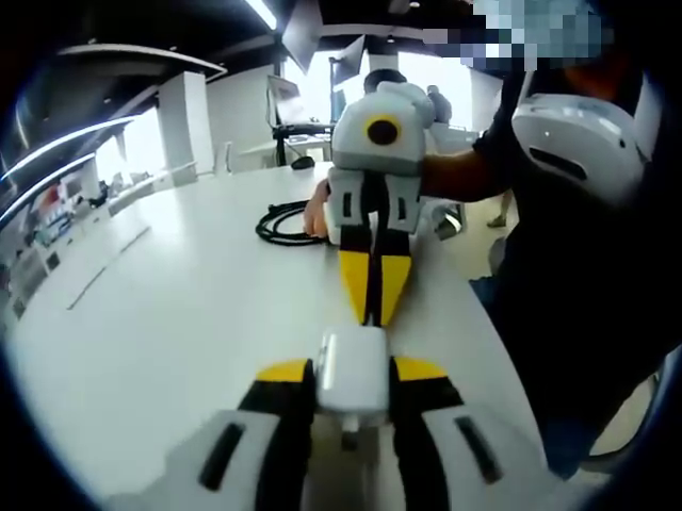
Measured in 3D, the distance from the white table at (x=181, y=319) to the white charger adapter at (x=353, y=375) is 17.2 cm.
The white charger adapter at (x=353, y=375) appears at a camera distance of 8.4 cm.
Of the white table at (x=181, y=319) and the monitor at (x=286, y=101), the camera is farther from the monitor.
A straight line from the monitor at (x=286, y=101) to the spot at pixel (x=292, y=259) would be 87.3 cm long.
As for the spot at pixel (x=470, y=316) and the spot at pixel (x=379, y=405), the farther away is the spot at pixel (x=470, y=316).
